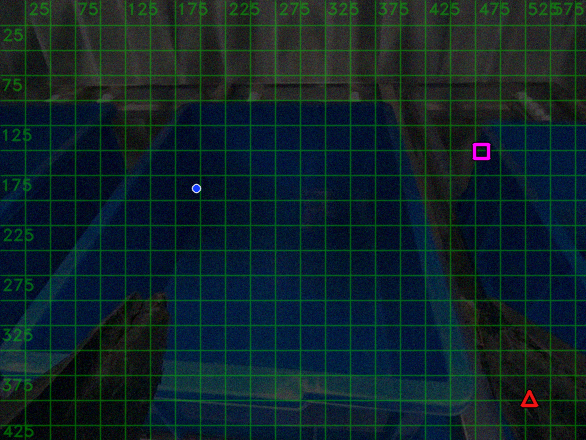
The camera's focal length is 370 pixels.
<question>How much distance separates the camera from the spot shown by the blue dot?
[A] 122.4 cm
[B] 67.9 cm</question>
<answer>B</answer>
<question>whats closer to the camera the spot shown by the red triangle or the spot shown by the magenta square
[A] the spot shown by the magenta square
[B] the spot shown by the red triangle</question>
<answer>B</answer>
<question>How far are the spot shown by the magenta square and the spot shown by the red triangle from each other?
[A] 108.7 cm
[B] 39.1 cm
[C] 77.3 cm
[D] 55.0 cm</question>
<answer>D</answer>
